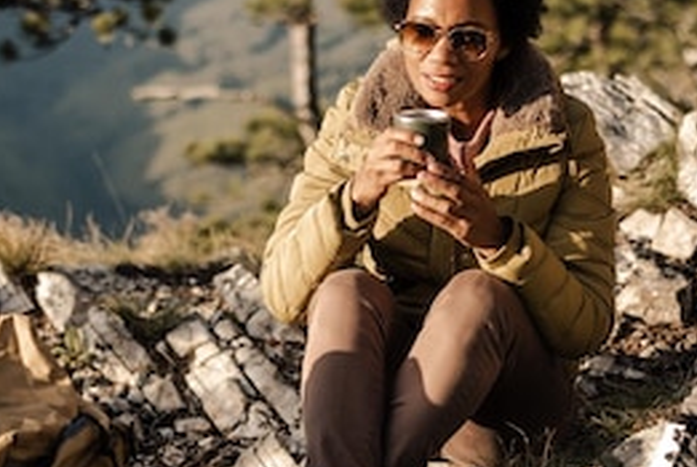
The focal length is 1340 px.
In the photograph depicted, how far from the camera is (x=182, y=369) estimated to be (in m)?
5.32

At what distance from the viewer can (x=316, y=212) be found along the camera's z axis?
363 centimetres

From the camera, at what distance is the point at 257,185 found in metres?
21.5

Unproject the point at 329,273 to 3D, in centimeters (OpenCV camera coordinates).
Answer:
(-5, 11, 371)

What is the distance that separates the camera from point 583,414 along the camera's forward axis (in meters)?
4.33

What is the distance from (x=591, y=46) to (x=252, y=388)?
16499 millimetres

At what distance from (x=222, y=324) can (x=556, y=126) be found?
7.11 feet

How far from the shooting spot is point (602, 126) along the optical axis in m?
6.26

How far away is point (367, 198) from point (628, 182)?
8.86ft

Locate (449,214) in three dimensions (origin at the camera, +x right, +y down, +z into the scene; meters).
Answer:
(0.26, -0.05, 3.36)

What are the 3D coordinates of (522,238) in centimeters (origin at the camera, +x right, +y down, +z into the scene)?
(46, 1, 352)

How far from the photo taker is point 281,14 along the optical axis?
19.8 metres

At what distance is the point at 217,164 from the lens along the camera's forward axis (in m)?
21.5

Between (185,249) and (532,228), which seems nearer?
(532,228)

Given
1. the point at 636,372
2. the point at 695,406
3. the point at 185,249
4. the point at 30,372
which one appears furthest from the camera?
the point at 185,249

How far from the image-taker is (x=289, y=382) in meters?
5.03

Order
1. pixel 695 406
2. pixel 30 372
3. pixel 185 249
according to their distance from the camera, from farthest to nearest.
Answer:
pixel 185 249 → pixel 30 372 → pixel 695 406

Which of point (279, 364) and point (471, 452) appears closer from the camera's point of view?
point (471, 452)

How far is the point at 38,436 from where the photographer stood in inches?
130

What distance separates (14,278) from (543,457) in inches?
122

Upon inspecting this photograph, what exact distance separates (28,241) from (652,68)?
14047mm

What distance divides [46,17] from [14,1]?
734 mm

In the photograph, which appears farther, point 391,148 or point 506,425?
point 506,425
